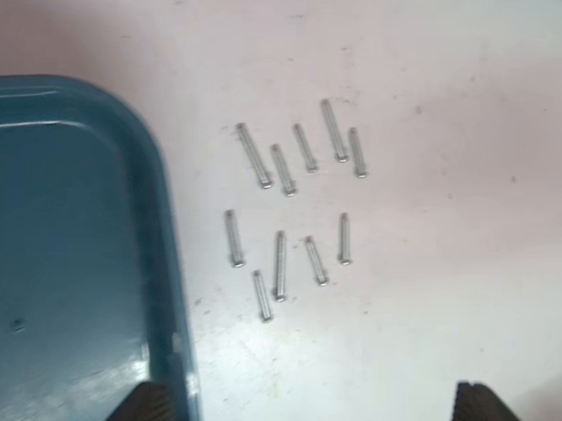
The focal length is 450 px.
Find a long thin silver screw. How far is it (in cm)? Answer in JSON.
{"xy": [241, 128], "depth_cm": 30.1}
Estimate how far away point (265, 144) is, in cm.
30.9
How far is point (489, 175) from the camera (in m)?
0.401
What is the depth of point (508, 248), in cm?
41.7
